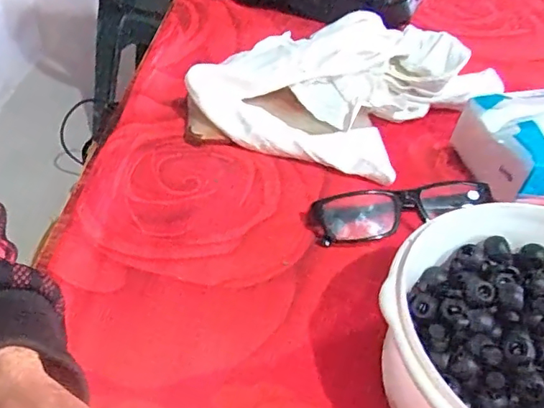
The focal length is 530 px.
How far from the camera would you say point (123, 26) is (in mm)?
1050

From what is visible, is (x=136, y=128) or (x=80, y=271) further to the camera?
(x=136, y=128)

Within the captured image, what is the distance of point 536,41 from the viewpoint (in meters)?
0.675

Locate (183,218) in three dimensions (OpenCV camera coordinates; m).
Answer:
(-0.064, 0.011, 0.379)

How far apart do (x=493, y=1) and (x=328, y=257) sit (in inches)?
21.58

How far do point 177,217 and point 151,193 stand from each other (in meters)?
0.032

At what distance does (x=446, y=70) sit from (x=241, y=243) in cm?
25.5

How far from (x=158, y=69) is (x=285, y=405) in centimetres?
36.1

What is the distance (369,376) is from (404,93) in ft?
0.927

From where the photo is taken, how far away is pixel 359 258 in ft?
1.223

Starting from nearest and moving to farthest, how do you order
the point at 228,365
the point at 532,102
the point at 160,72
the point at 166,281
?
the point at 228,365 → the point at 166,281 → the point at 532,102 → the point at 160,72

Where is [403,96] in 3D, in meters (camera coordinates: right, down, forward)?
(0.121, -0.099, 0.495)

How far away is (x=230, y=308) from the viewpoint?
13.15 inches

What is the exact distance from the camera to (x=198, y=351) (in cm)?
31.2

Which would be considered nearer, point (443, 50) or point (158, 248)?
point (158, 248)

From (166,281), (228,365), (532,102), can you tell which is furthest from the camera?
(532,102)

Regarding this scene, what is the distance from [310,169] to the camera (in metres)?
0.439

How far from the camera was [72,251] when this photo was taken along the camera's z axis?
1.133 ft

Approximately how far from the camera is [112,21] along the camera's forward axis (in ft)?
3.460

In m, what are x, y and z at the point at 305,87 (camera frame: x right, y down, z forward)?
(0.030, -0.105, 0.478)

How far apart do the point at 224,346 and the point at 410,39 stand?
0.334 m

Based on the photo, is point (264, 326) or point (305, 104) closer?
point (264, 326)

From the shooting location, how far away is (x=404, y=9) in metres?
0.631
